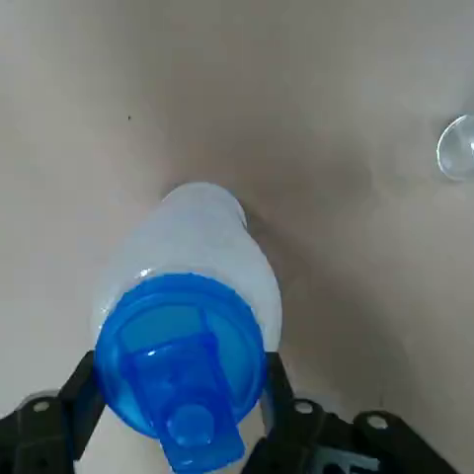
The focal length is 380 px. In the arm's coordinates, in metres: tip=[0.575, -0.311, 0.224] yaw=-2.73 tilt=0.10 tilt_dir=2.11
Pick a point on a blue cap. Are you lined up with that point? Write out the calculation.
Blue cap: pixel (178, 361)
Spot straight below the gripper: (184, 366)
Offset right in the picture ~ 0.000 m
Offset up in the picture ~ 0.017 m
Picture right, in the arm's axes = (cos(yaw), sin(yaw)) = (cos(-2.73), sin(-2.73)) = (-0.916, -0.400)
Picture up, in the arm's axes = (-sin(yaw), cos(yaw)) = (0.400, -0.916)
Move = offset right * picture right + offset up * picture up = 0.000 * (-0.916, -0.400) + 0.017 * (0.400, -0.916) = (0.007, -0.016) m
New position = tip + move = (0.575, -0.311) + (0.007, -0.016) = (0.582, -0.327) m
Distance to move = sqrt(0.007**2 + (-0.016)**2) = 0.017 m
Lined up (within 0.02 m)? 0.017 < 0.02, so yes
